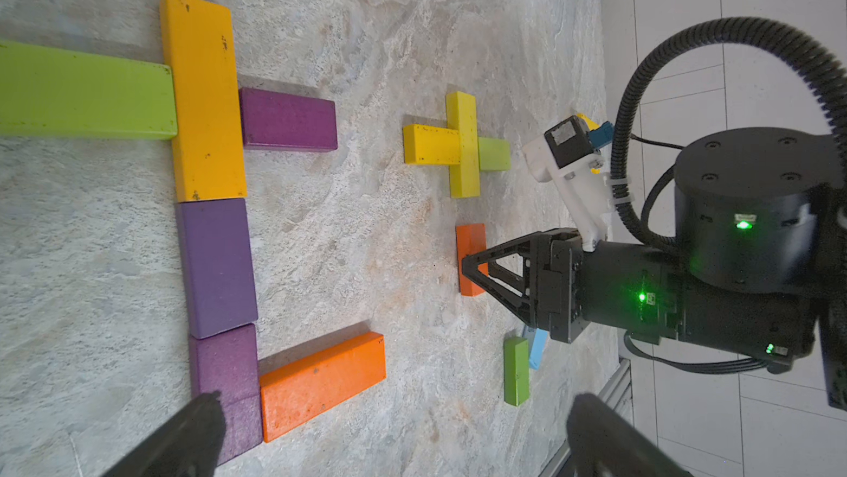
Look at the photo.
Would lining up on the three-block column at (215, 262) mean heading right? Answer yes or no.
No.
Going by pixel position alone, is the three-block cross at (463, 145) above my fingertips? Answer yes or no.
Yes.
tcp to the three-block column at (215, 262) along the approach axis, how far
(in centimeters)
7.9 centimeters.
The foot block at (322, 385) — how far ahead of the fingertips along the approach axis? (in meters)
0.081 meters.
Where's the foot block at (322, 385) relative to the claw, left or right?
Left.
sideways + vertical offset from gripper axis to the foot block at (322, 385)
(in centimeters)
Left 4.3 centimeters, down 9.7 centimeters.
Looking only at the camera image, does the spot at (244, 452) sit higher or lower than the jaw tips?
Lower.
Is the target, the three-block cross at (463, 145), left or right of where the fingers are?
Right.
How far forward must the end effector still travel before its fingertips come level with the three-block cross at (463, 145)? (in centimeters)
24.6 centimeters.
